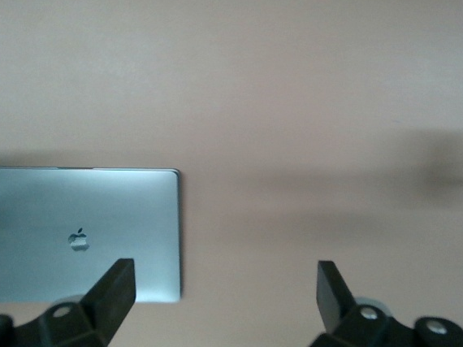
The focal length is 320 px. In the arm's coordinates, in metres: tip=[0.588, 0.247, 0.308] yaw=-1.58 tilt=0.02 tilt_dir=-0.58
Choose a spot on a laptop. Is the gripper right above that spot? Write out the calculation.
Laptop: at (77, 233)
Spot straight below the gripper: (238, 172)
Gap right in the image ~ -0.246 m
Gap up in the image ~ -0.089 m
Image right, in the arm's axes = (cos(yaw), sin(yaw)) = (cos(-1.58), sin(-1.58)) = (-0.009, -1.000)
Image up, in the arm's axes = (-sin(yaw), cos(yaw)) = (1.000, -0.009)
Move = gap right * image right + gap up * image up = -0.246 * (-0.009, -1.000) + (-0.089) * (1.000, -0.009) = (-0.087, 0.247) m
Goal = tip + move = (0.588, 0.247) + (-0.087, 0.247) = (0.501, 0.494) m
Length of the move = sqrt((-0.087)**2 + 0.247**2) = 0.262 m
Lined up (within 0.02 m)? 0.262 >= 0.02, so no
